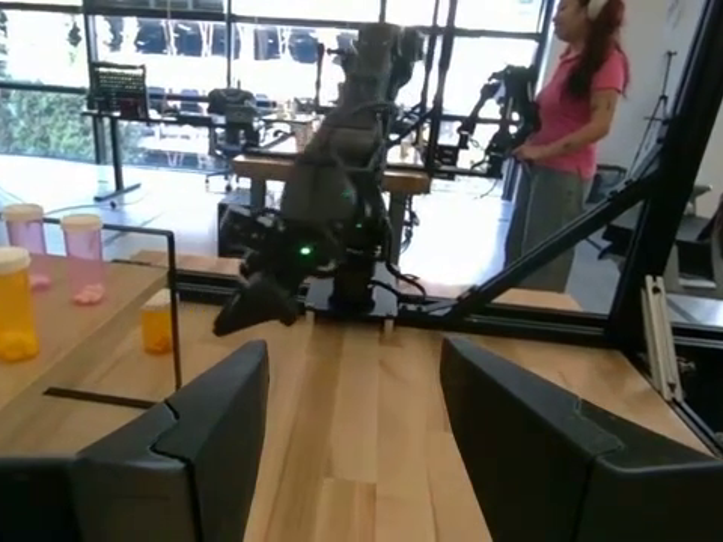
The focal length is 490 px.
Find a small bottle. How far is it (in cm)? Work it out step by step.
Pixel: (82, 226)
Edge pixels: (80, 214), (87, 304)
Size in the image = sqrt((87 - 80)^2 + (304 - 214)^2) = 90 px
Physical size: about 6.4 cm
Distance from the camera = focal length * physical size / size in the image = 490 * 6.4 / 90 = 34.8 cm
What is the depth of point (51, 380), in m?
0.271
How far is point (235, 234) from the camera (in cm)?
49.2
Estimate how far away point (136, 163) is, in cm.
433.4
